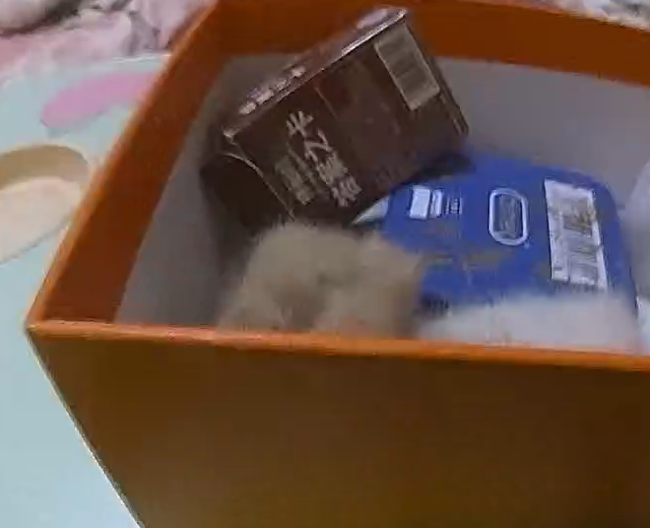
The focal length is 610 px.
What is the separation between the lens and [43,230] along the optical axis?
7.49 inches

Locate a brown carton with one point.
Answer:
(337, 124)

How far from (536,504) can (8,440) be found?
11.8 cm

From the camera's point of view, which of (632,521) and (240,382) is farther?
(632,521)

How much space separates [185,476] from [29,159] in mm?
188

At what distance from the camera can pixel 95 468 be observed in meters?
0.12

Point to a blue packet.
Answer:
(524, 242)

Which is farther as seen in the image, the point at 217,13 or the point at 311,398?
the point at 217,13

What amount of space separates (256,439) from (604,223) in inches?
4.22

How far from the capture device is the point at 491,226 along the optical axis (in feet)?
0.45

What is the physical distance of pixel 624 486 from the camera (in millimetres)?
83

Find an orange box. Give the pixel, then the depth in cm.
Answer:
(504, 459), 7.9 cm

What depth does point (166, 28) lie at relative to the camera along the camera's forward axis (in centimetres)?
49.0

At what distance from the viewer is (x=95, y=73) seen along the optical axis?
11.11 inches

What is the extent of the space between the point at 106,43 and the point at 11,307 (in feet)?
1.32

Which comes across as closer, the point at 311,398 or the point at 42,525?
the point at 311,398

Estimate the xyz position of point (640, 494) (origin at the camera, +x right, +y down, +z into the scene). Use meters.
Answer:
(0.052, 0.036, 0.084)

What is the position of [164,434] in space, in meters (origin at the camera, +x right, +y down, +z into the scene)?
(-0.022, 0.023, 0.080)

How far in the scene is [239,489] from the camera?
8.8cm

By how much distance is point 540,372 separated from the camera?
66 mm
